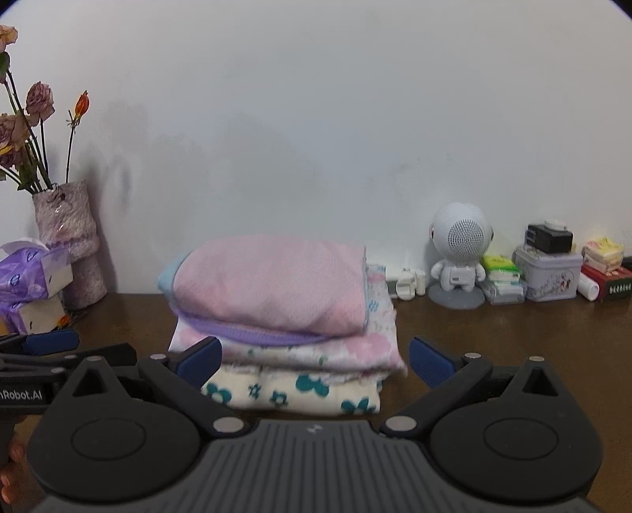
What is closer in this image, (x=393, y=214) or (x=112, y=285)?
(x=393, y=214)

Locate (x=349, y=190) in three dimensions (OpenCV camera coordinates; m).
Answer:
(0.047, -0.108, 0.400)

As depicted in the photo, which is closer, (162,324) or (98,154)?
(162,324)

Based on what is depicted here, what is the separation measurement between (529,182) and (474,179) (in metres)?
0.100

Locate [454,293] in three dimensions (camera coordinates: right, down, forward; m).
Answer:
(0.185, 0.035, 0.362)

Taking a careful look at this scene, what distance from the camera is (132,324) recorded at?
0.378 meters

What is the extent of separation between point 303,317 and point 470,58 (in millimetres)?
422

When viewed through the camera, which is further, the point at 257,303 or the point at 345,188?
the point at 345,188

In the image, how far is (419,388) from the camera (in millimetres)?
230

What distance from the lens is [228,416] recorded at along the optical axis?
0.061 meters

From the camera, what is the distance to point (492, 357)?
9.76 inches

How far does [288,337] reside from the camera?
7.58 inches

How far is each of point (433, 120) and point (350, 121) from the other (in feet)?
0.383

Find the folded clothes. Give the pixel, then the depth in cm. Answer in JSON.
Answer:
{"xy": [284, 316], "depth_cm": 18.9}

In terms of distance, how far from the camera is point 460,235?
12.82 inches

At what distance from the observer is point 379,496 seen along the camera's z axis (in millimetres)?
36

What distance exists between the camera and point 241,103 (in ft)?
1.233

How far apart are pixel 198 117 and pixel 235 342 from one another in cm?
36.8
